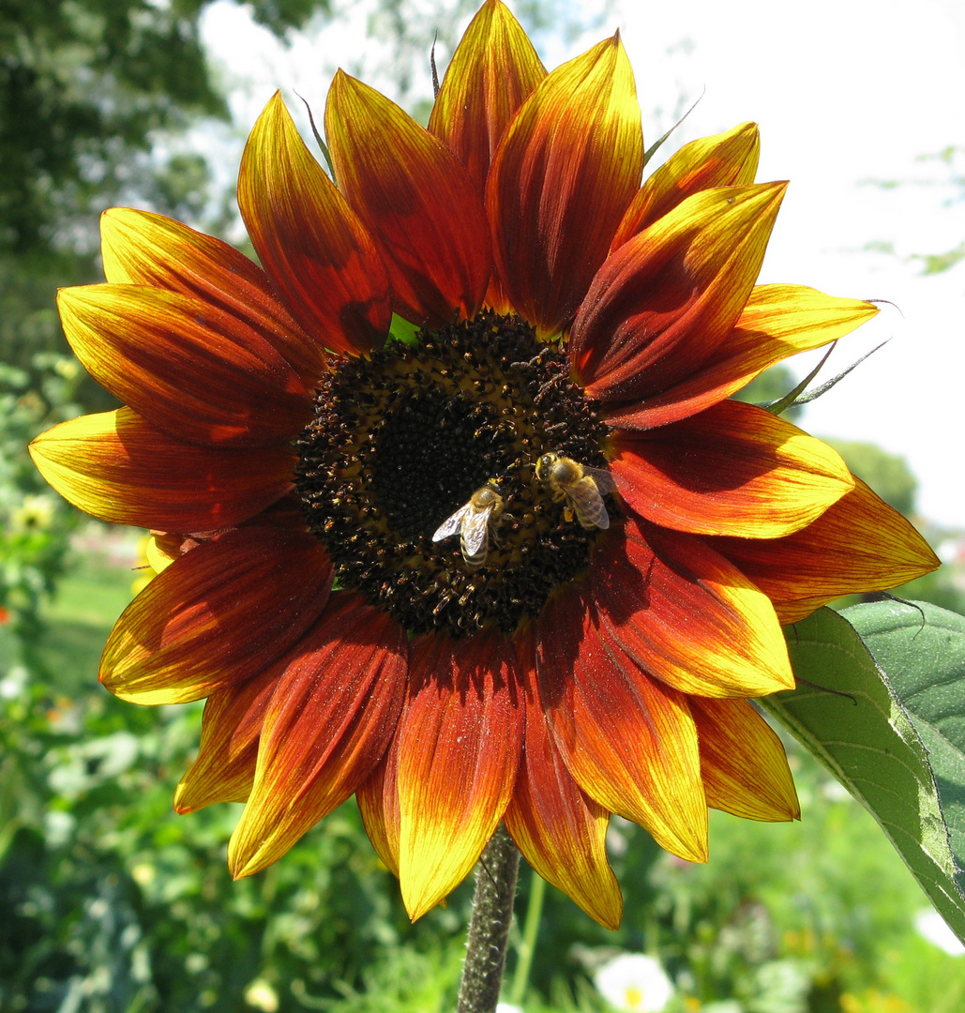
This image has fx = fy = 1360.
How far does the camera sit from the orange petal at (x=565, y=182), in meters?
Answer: Looks like 0.210 meters.
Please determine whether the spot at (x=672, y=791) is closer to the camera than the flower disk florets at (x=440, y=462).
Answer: yes
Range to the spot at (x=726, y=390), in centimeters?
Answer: Its depth is about 19.4 centimeters.
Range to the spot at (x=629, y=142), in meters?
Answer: The camera is 0.207 meters from the spot at (x=629, y=142).
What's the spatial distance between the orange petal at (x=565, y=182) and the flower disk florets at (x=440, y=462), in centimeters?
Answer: Roughly 5.6 centimeters in a straight line.
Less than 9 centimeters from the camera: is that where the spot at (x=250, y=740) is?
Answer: no
